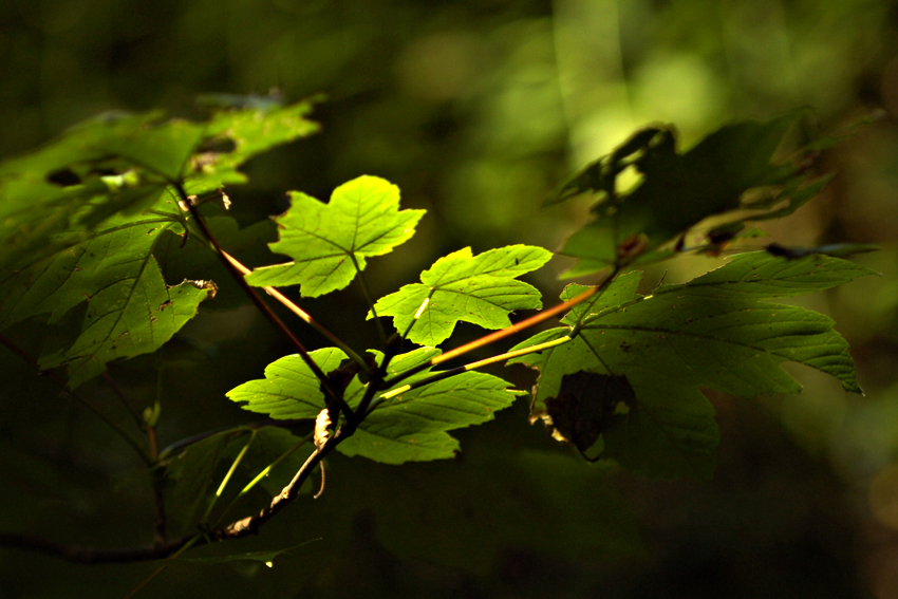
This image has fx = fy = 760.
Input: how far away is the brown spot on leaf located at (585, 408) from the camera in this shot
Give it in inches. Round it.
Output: approximately 10 in
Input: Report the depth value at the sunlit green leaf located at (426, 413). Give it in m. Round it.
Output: approximately 0.25 m
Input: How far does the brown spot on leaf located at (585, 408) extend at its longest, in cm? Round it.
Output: approximately 4 cm
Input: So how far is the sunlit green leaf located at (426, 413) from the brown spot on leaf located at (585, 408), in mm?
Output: approximately 53 mm
